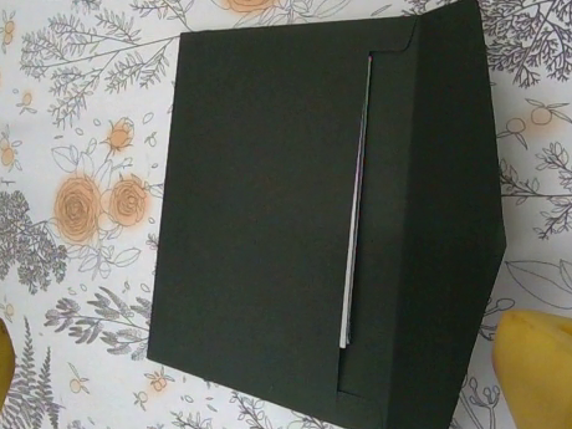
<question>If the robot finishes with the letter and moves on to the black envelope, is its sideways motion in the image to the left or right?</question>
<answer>left</answer>
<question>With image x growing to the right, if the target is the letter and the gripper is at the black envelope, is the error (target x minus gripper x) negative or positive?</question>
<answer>positive</answer>
